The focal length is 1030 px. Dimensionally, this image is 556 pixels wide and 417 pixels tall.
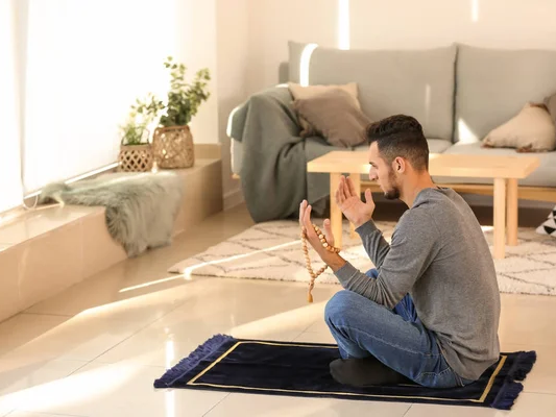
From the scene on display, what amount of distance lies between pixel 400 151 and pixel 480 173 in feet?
6.21

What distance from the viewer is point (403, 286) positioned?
115 inches

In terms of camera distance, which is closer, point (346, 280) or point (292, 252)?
point (346, 280)

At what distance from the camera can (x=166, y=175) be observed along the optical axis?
5.69m

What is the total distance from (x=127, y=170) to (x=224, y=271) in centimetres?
131

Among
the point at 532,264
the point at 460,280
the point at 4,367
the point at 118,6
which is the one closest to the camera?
the point at 460,280

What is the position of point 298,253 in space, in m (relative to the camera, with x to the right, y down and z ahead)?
(0.10, 0.23, 5.14)

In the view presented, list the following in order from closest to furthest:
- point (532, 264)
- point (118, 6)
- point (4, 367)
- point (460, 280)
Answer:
point (460, 280) → point (4, 367) → point (532, 264) → point (118, 6)

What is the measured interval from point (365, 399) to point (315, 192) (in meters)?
2.85

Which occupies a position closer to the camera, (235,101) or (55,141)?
(55,141)

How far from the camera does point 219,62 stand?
6539 mm

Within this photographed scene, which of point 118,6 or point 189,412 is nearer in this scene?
point 189,412

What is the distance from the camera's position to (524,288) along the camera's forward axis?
4.40 metres

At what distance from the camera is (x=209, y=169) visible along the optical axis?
6.34 m

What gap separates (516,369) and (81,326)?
1691mm

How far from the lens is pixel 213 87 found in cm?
654

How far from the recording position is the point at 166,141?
604 centimetres

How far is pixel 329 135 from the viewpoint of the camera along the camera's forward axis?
5902 mm

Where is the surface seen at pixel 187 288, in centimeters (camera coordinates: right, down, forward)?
(-40, 35, 459)

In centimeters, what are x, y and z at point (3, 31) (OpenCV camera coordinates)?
(-125, -81, 471)

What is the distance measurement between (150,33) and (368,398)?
3745mm

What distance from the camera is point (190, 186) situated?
6042mm

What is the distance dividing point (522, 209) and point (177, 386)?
11.7ft
